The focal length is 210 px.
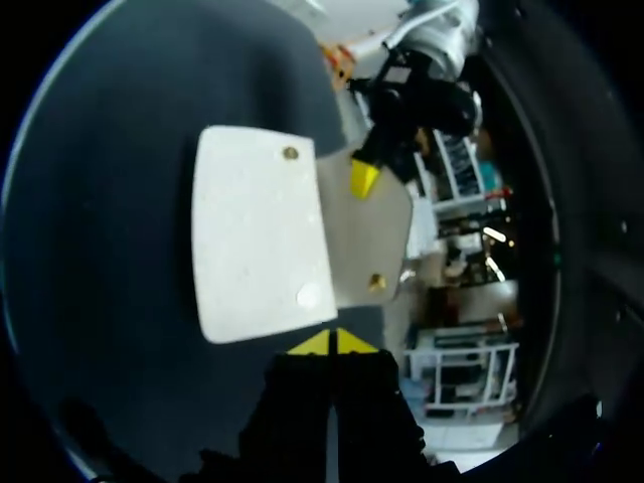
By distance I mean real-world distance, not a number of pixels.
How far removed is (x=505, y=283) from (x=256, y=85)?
500.4cm

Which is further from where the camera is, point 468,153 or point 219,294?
point 468,153

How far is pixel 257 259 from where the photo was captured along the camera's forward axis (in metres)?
0.171

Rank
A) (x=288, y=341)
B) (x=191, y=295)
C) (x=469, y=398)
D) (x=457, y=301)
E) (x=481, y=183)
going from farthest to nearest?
(x=457, y=301), (x=469, y=398), (x=481, y=183), (x=288, y=341), (x=191, y=295)

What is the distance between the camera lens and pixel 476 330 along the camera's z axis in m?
2.465

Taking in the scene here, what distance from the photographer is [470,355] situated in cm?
249.5

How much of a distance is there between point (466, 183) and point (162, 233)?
2838mm

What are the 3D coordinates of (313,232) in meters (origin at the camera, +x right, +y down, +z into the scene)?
(-0.018, -0.017, 0.208)

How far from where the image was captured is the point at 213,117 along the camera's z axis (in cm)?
21.6

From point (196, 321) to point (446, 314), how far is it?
494.4 cm

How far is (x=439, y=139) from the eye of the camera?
2240 millimetres

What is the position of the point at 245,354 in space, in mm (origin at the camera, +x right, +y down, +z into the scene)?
(-103, 124, 218)

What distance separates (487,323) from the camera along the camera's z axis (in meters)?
2.518

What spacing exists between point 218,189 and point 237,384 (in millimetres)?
214

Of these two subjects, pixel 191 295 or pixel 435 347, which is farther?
pixel 435 347

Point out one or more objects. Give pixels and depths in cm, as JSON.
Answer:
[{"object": "bag", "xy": [263, 242], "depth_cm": 17.6}]

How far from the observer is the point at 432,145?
240.1cm

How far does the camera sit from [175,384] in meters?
0.138
